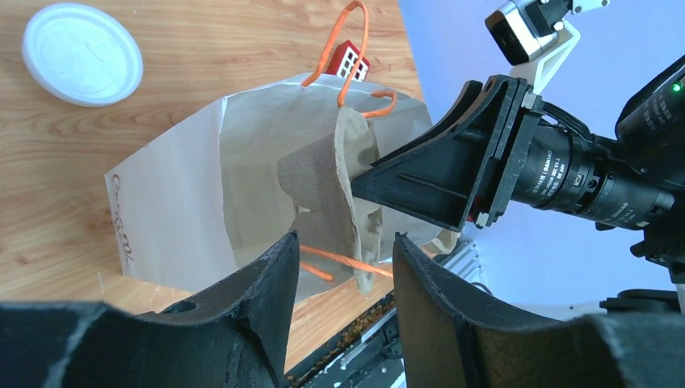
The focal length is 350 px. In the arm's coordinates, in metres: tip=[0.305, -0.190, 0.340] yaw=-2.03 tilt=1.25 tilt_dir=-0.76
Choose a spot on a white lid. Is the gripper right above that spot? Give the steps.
White lid: pixel (79, 48)
Going straight down, the gripper lands at: (145, 262)
Error right in the image ≈ -0.098 m
Error up in the image ≈ 0.200 m
Image right, in the arm's axes = (cos(yaw), sin(yaw)) = (cos(-2.03), sin(-2.03)) = (-0.443, -0.896)
Image up, in the arm's axes = (-sin(yaw), cos(yaw)) = (0.896, -0.443)
Move = error right × image right + error up × image up = -0.098 × (-0.443, -0.896) + 0.200 × (0.896, -0.443) = (0.223, -0.001) m
New position = tip + move = (0.305, -0.190) + (0.223, -0.001) = (0.528, -0.191) m
Length of the move = √(0.223² + (-0.001)²) = 0.223 m
Lined up (within 0.02 m)? 0.223 ≥ 0.02, so no
